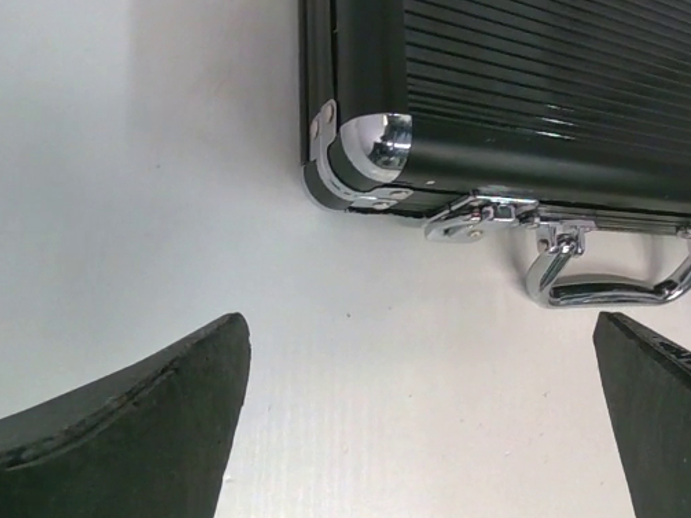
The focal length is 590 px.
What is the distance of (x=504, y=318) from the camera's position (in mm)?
244

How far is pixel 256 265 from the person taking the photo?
8.12 inches

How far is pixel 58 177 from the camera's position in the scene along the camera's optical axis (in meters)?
0.187

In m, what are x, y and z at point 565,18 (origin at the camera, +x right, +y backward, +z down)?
(0.074, -0.191, -0.082)

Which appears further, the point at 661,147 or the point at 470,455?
the point at 470,455

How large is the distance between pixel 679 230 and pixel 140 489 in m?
0.248

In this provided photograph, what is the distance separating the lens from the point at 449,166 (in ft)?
0.556

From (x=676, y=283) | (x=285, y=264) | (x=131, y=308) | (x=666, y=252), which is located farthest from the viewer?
(x=666, y=252)

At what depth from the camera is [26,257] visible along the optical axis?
0.181 metres

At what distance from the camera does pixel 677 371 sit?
97 millimetres

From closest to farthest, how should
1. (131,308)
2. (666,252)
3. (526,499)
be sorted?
(131,308), (526,499), (666,252)

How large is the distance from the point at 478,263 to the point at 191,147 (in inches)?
4.70

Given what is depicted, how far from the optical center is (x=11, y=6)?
18.9cm

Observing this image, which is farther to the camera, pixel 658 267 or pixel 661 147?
pixel 658 267

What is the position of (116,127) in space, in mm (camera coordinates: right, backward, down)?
(-71, -196, -41)

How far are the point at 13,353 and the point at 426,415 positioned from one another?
13.5 cm

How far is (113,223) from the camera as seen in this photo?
0.627 feet

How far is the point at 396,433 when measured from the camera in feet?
0.713

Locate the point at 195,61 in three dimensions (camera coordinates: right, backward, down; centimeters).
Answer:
(-5.0, -20.8, -6.7)

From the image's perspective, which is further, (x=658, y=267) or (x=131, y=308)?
(x=658, y=267)

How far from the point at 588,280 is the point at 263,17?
18.0cm

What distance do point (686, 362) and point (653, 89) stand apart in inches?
5.65

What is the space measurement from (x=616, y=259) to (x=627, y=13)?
0.394ft
